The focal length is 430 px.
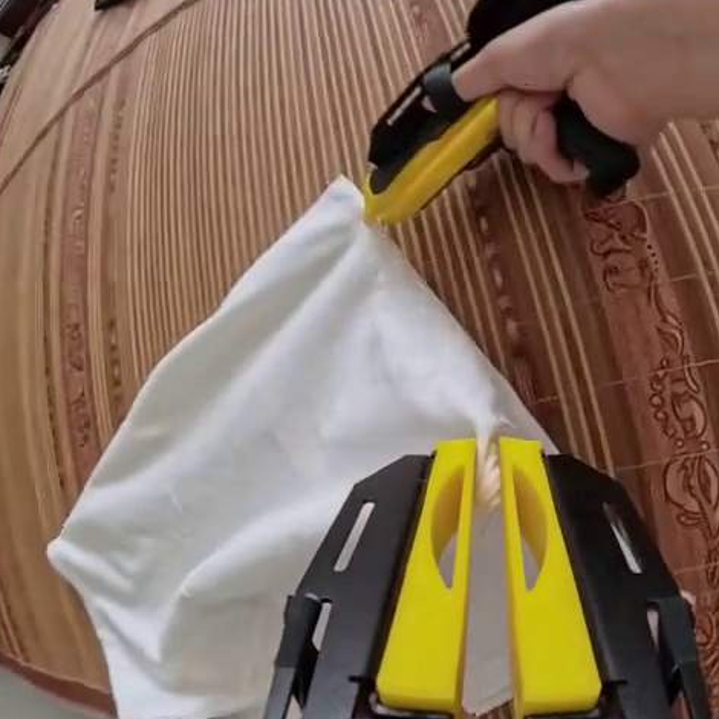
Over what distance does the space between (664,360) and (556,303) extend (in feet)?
0.299

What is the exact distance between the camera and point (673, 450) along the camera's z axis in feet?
0.776

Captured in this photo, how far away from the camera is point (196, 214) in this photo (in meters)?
0.501

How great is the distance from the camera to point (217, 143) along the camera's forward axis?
1.641ft

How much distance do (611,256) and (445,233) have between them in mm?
139

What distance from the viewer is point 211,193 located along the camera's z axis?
19.34 inches

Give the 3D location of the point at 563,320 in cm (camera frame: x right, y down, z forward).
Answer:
(14.8, -3.3, 29.4)

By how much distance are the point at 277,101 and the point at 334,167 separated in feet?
0.466

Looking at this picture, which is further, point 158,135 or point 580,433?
point 158,135

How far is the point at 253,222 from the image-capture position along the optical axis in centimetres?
46.1

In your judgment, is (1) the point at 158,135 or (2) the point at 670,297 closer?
(2) the point at 670,297

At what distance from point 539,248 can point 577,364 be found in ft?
0.316

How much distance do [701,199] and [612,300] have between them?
0.365 ft

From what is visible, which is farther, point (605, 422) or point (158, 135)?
point (158, 135)

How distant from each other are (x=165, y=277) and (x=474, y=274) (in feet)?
1.222

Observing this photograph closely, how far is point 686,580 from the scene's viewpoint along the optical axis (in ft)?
0.706

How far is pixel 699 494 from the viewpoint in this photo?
221mm

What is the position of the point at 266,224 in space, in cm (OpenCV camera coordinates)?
(-10.0, -14.1, 45.1)

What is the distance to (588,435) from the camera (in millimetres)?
273

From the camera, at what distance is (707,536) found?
213 mm

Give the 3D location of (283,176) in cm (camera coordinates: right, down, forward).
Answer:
(-8.6, -19.2, 44.8)
